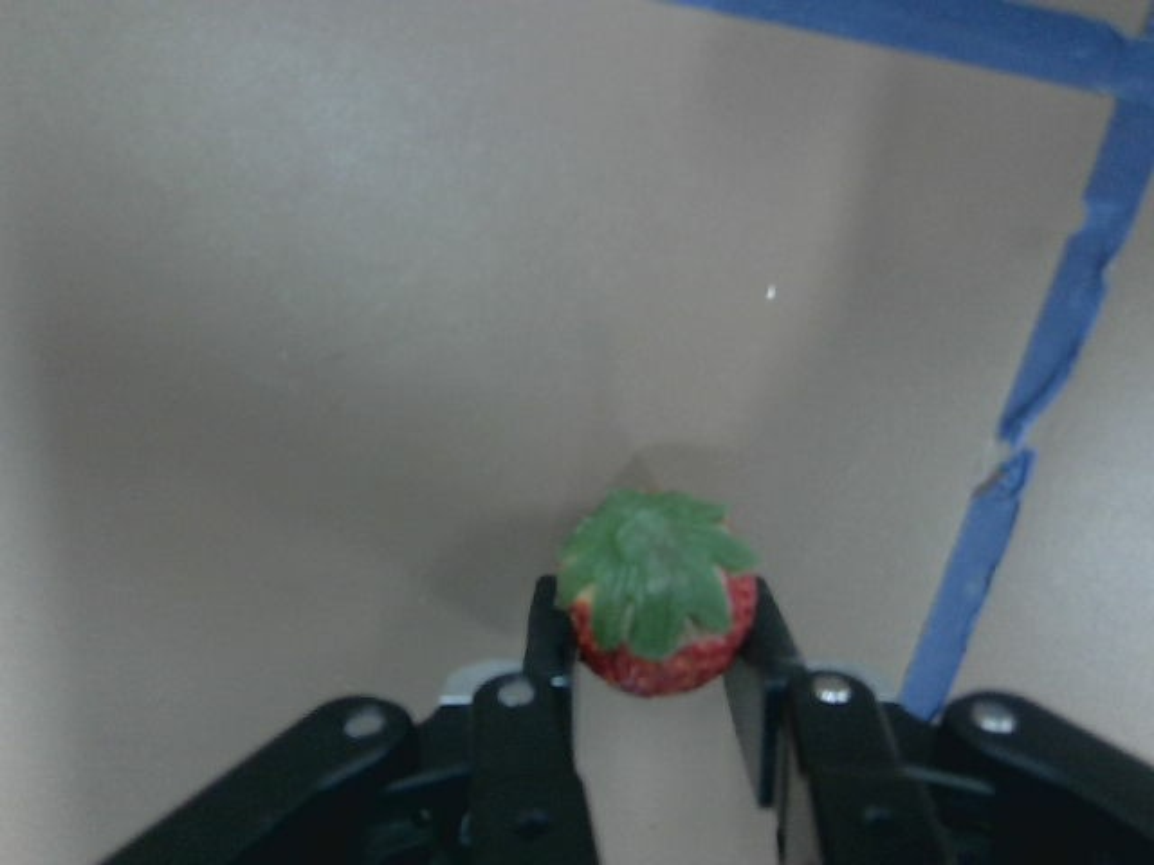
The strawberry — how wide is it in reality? 3.2 cm
